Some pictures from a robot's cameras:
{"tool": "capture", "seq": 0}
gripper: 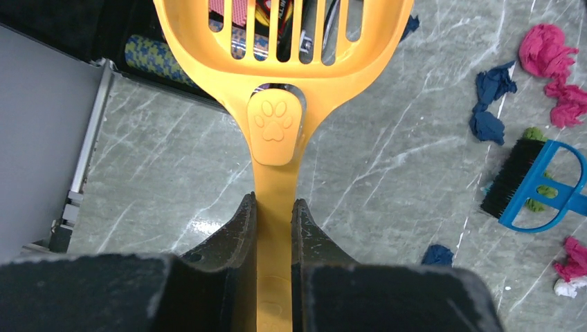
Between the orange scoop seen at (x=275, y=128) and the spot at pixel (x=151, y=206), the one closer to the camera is the orange scoop seen at (x=275, y=128).
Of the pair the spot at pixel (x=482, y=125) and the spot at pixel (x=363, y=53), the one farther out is the spot at pixel (x=482, y=125).
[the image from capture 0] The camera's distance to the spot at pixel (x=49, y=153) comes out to 15 inches.
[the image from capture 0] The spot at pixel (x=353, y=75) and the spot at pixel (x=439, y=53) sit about 14 inches from each other.
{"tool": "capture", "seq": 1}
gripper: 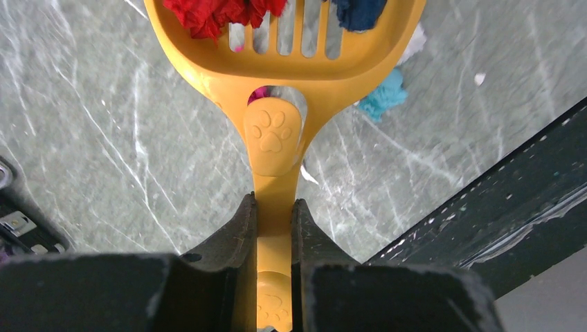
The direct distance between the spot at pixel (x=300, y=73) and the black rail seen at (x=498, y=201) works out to 11 inches.
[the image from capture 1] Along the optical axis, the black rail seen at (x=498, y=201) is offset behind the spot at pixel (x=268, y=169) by 7 inches.
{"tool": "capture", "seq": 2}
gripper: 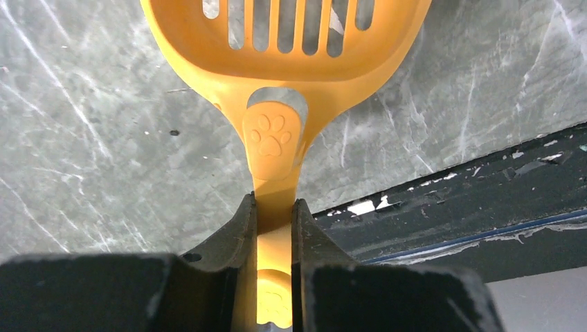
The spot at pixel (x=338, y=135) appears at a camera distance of 7 inches.
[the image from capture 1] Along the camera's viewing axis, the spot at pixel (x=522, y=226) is 11 inches out.
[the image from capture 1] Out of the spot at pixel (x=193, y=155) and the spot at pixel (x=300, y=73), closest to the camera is the spot at pixel (x=300, y=73).
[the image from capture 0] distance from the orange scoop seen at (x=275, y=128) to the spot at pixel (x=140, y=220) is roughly 14 inches
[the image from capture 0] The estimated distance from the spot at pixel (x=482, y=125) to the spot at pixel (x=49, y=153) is 22 inches.
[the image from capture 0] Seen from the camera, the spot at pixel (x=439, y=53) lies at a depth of 16 inches.
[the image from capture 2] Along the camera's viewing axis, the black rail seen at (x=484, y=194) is 8 inches out.
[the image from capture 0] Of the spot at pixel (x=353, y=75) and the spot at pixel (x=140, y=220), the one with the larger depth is the spot at pixel (x=140, y=220).
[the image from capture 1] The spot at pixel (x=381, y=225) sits 12 inches from the camera.
